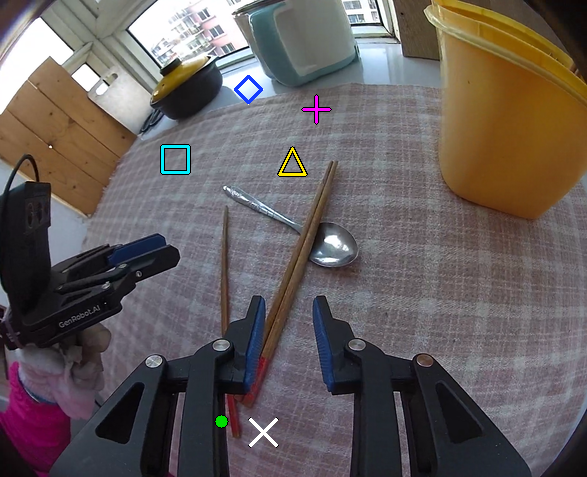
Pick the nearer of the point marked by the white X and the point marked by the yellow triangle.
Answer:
The point marked by the white X
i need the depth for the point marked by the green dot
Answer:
About 4.7 cm
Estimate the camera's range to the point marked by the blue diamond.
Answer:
About 33.3 cm
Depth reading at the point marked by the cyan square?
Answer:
About 31.7 cm
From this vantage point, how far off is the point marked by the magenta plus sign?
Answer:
About 23.9 cm
